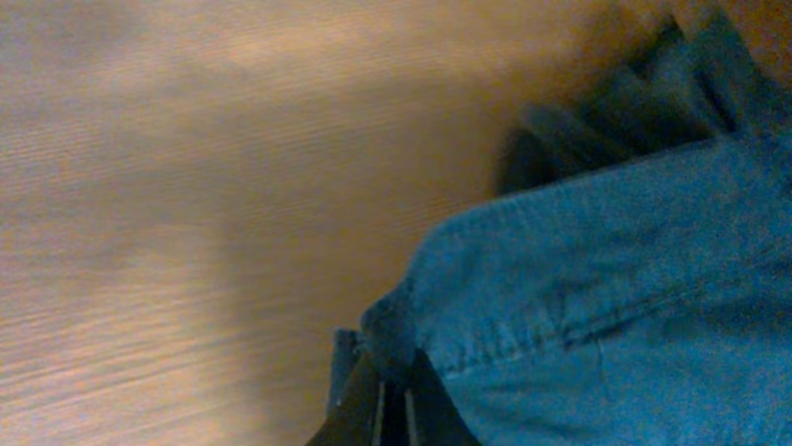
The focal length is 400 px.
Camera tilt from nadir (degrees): 15 degrees
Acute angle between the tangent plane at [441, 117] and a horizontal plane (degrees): 0 degrees
